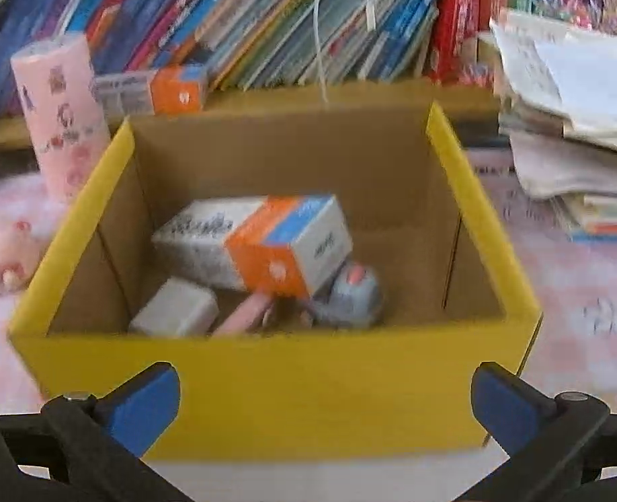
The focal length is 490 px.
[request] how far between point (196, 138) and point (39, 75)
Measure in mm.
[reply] That's roughly 187 mm.
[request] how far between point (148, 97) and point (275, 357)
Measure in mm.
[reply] That's roughly 428 mm.
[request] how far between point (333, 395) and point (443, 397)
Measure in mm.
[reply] That's roughly 54 mm.
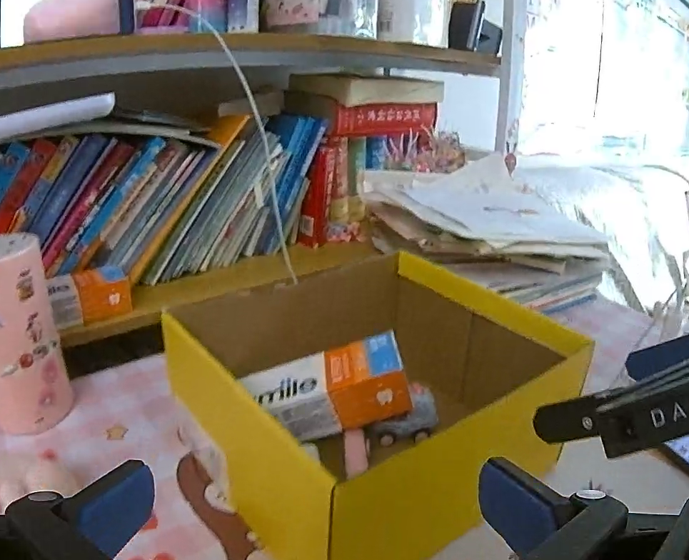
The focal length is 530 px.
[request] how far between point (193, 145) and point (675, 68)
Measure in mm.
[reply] That's roughly 2301 mm.
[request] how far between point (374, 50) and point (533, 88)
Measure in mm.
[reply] That's roughly 882 mm.
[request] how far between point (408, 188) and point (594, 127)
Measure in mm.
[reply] That's roughly 1202 mm.
